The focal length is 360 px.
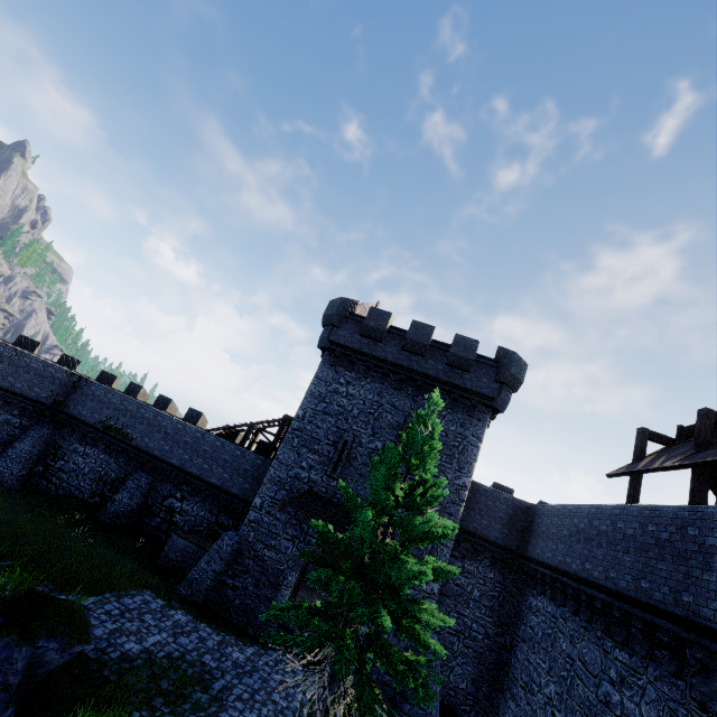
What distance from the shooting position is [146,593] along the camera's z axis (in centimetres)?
1486

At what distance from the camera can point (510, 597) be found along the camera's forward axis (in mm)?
18172

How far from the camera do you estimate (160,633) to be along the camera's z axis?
12.9 m

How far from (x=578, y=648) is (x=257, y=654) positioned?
1192 centimetres

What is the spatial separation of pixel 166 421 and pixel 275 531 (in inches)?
444

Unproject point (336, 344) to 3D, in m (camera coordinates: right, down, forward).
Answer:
(-1.27, -0.81, 20.77)

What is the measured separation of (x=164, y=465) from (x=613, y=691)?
76.5 ft

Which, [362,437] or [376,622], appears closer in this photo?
[376,622]

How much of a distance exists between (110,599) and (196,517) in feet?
27.5

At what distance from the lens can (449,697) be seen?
1706 cm

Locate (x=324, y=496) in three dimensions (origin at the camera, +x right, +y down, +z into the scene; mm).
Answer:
(-1729, 7001, 18141)

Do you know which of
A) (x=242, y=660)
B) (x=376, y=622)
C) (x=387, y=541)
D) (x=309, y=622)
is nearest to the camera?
(x=376, y=622)

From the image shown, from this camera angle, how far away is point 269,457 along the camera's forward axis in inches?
913

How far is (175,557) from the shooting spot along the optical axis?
1880 cm

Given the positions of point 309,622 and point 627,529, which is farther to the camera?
point 627,529

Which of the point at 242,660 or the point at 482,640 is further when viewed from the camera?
the point at 482,640

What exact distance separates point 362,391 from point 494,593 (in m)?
12.4

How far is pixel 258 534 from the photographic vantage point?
17.8 meters

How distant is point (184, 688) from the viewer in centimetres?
1117

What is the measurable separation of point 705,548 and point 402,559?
693cm

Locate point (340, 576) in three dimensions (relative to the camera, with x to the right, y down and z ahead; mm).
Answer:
(-462, 5442, 8953)

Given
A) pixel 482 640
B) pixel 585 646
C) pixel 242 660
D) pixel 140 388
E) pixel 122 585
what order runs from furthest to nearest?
1. pixel 140 388
2. pixel 482 640
3. pixel 122 585
4. pixel 242 660
5. pixel 585 646

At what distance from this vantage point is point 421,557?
1678 centimetres
